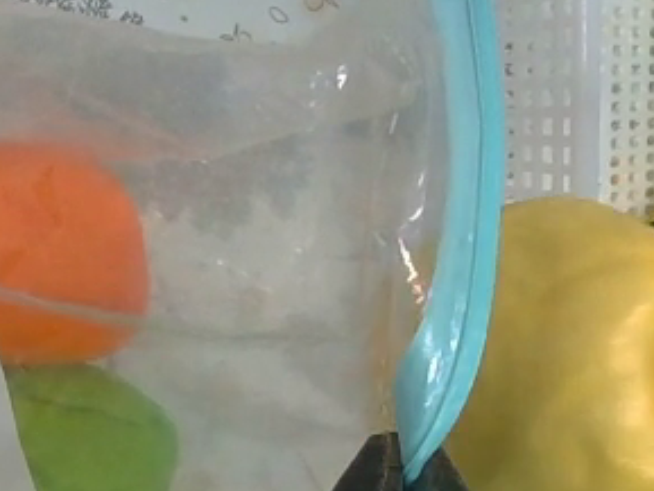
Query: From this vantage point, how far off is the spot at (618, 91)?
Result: about 46.7 centimetres
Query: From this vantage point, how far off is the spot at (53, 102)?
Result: about 31.1 centimetres
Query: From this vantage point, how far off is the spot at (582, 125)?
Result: about 30.3 centimetres
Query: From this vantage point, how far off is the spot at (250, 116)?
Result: about 34.9 centimetres
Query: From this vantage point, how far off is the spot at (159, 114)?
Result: about 33.1 centimetres
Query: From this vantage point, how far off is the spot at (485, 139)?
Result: about 14.0 centimetres
